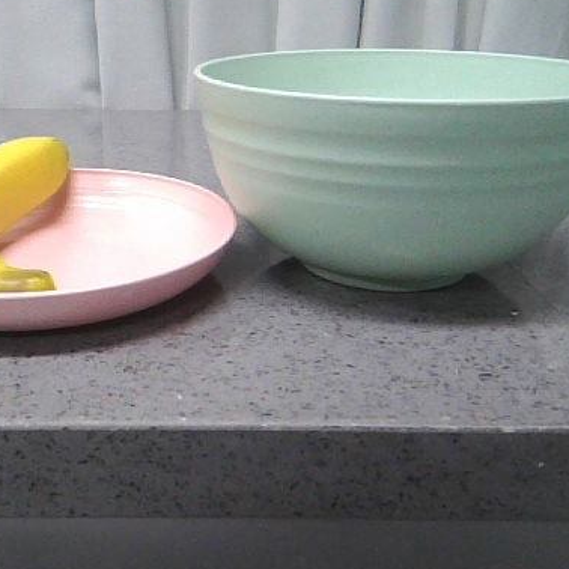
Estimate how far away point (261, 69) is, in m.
0.426
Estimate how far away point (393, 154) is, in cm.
27.6
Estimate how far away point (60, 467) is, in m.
0.256
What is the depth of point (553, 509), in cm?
26.1
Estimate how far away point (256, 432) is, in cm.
25.2
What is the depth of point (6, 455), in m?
0.254
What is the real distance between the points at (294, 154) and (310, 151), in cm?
0.8
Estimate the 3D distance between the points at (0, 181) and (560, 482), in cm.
28.9
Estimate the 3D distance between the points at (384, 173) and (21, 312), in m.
0.148
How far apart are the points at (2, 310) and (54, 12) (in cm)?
61.4
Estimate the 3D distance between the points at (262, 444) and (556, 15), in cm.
75.6
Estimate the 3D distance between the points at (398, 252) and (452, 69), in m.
0.186
